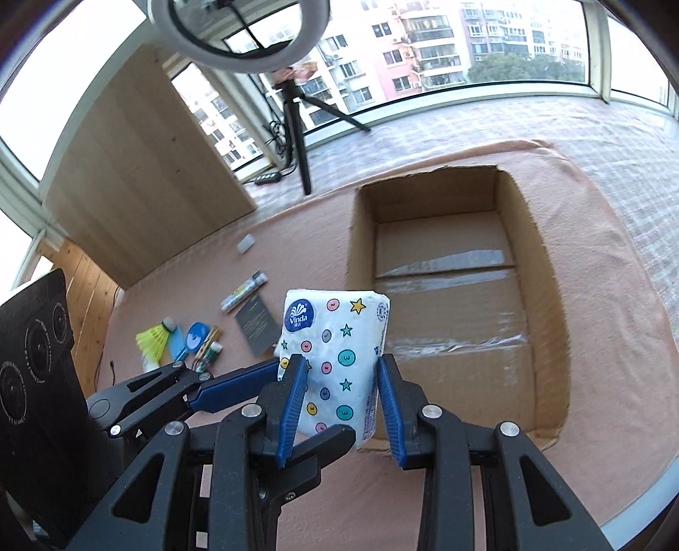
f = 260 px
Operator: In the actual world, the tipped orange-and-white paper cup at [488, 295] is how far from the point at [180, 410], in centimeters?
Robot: Not in view
Operator: Depth reading at the cardboard box at [429, 199], in centimeters?
Robot: 26.9
Operator: Locate the pink cloth and estimate the distance from the camera (centimeters).
Robot: [297, 237], 36.7 cm
